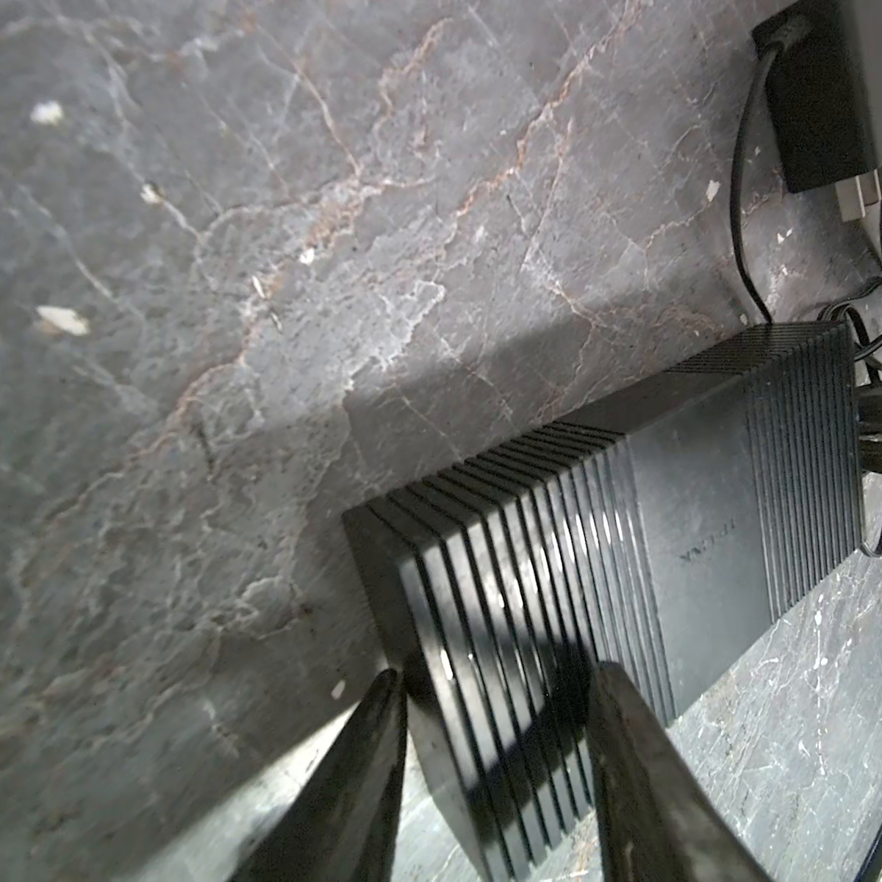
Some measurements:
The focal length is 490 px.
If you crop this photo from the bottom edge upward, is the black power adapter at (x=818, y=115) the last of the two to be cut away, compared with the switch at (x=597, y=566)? yes
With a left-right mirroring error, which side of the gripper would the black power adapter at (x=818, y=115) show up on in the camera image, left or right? left
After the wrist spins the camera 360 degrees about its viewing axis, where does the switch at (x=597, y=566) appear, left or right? right
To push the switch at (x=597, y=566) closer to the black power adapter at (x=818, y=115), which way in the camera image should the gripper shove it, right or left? right
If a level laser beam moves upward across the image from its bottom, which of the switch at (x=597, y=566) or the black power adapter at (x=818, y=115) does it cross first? the switch
